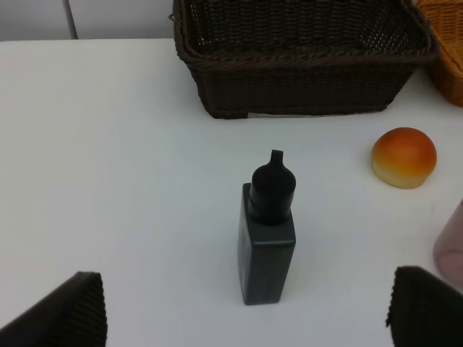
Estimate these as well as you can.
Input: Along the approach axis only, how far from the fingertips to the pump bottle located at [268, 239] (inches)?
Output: Approx. 5.9 in
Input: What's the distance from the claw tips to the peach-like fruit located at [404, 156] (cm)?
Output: Approx. 37.9 cm
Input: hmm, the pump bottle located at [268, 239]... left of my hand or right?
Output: Right
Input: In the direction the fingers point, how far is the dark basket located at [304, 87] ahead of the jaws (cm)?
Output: Approx. 39.1 cm
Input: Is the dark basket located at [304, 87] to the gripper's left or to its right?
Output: Right
